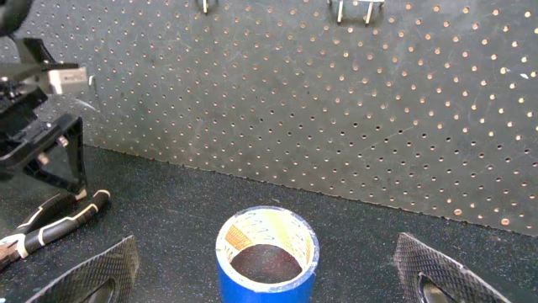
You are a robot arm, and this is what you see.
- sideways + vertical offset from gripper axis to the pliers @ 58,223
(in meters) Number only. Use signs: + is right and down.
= -0.222, +0.126
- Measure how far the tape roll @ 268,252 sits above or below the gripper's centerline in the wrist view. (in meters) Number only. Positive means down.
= +0.155
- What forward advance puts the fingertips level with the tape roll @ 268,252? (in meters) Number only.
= 0.134
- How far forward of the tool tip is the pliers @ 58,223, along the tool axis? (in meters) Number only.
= 0.140
